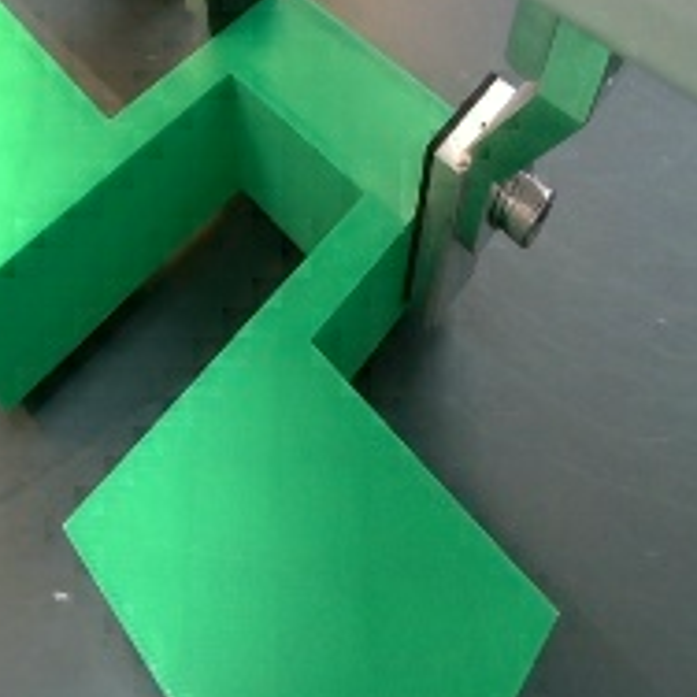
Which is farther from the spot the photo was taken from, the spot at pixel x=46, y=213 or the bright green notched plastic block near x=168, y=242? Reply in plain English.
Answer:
When the spot at pixel x=46, y=213 and the bright green notched plastic block near x=168, y=242 are compared by camera distance, the farther is the bright green notched plastic block near x=168, y=242.
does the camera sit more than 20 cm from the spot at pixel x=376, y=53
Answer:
nope
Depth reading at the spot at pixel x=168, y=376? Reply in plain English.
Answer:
The range from the camera to the spot at pixel x=168, y=376 is 13.9 cm.
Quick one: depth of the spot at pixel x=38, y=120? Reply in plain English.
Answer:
Judging by eye, the spot at pixel x=38, y=120 is 13.5 cm from the camera.
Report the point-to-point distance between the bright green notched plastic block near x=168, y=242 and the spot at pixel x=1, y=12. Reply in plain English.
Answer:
The spot at pixel x=1, y=12 lies at a distance from the bright green notched plastic block near x=168, y=242 of about 6.7 cm.
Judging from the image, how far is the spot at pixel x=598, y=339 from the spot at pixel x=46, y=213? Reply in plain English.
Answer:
Between the spot at pixel x=598, y=339 and the spot at pixel x=46, y=213, the distance is 13.6 cm.
